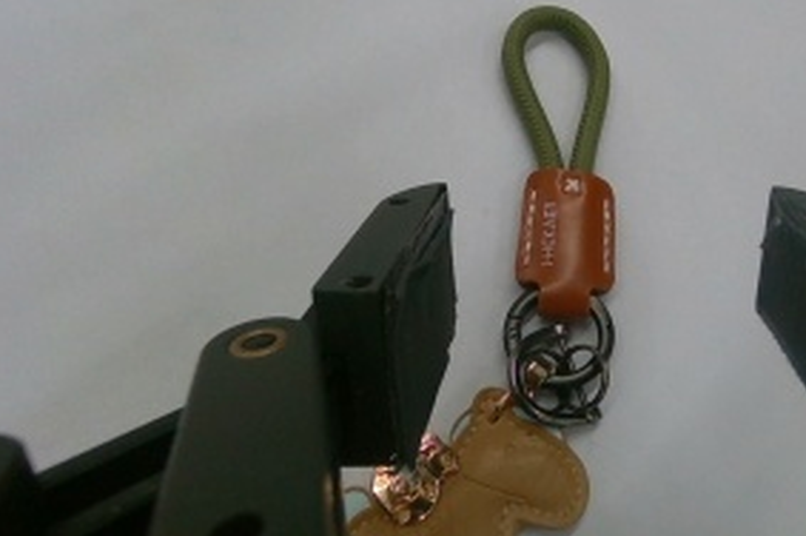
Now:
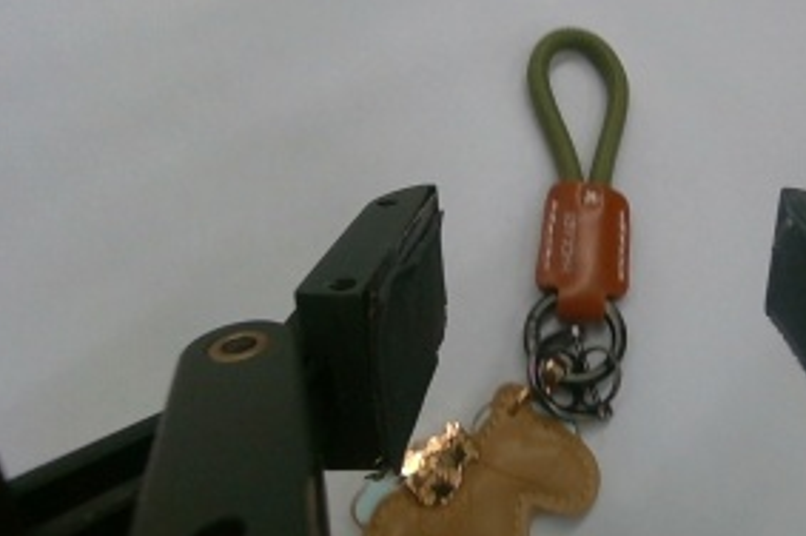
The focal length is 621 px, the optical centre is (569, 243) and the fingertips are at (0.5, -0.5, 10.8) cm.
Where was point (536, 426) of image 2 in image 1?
[519, 433]
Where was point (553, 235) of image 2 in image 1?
[533, 226]
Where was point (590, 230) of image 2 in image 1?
[572, 220]
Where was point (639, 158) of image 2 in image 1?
[623, 143]
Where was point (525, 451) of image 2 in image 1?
[508, 461]
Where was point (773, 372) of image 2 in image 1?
[764, 368]
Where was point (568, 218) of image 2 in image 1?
[548, 208]
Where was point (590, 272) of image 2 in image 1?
[574, 265]
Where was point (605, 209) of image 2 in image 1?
[587, 198]
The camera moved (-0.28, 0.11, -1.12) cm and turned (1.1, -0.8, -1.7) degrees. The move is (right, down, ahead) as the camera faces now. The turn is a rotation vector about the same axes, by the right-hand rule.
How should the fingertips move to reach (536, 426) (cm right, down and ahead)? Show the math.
Same point in image 1: (519, 433)
Lens distortion: small
Corrected for the turn = (519, 433) rotated by (-1.1, 0.8, 1.7) degrees = (522, 444)
Parallax in y = 444 − 426 = 18 px
Pixels from centre = 444 − 243 = 201 px
Depth = (focal length × move down − pixels from centre × move ahead) / parallax = (621 × 0.11 − 201 × (-1.12)) / 18 = (68.31 − (-225.12)) / 18 = 293.43 / 18 = 16.3 cm
Right of the camera = (x − centre x) × depth / focal length = (536 − 569) × 16.3 / 621 = -0.9 cm
Down from the camera = (y − centre y) × depth / focal length = (426 − 243) × 16.3 / 621 = 4.8 cm
From the fingertips = (right, down, depth) − fingertips = (-0.9, 4.8, 16.3) − (0.5, -0.5, 10.8) = (-1.4, 5.3, 5.5) cm
If I closed now, would that point be between the fingertips? no
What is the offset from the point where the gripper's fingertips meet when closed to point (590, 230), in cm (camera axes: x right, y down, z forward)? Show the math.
Same point in image 1: (572, 220)
Lens distortion: small
Corrected for the turn = (572, 220) rotated by (-1.1, 0.8, 1.7) degrees = (581, 232)
Parallax in x = 581 − 590 = -9 px, too small to triangulate
Depth by eye ≈ 17.4 cm
Right of the camera = (x − centre x) × depth / focal length = (590 − 569) × 17.4 / 621 = 0.6 cm
Down from the camera = (y − centre y) × depth / focal length = (230 − 243) × 17.4 / 621 = -0.4 cm
From the fingertips = (right, down, depth) − fingertips = (0.6, -0.4, 17.4) − (0.5, -0.5, 10.8) = (0.1, 0.1, 6.6) cm
If I closed now, would that point be between the fingertips? no
